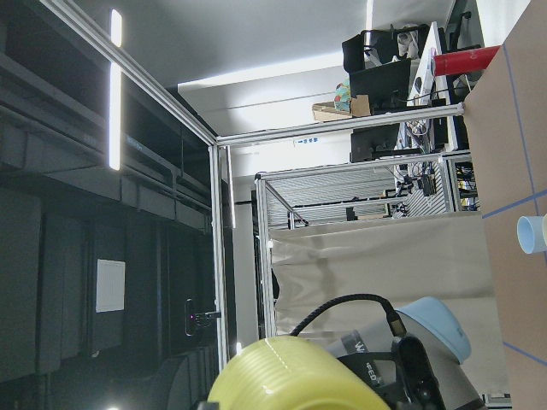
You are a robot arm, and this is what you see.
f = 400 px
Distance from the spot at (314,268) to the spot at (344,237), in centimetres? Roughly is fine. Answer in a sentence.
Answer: The real-world distance between the spot at (344,237) and the spot at (314,268) is approximately 21 cm.
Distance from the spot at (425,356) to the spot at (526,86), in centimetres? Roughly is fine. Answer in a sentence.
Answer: The real-world distance between the spot at (526,86) and the spot at (425,356) is approximately 84 cm.
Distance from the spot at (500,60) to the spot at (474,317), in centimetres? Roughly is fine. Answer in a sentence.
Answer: The real-world distance between the spot at (474,317) and the spot at (500,60) is approximately 119 cm.
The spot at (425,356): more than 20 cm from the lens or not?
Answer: Yes.
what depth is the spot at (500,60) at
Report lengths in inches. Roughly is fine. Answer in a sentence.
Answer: Looking through the camera, the spot at (500,60) is about 40 in away.
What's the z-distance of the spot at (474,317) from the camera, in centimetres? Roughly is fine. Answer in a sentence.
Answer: The spot at (474,317) appears at a camera distance of 176 cm.
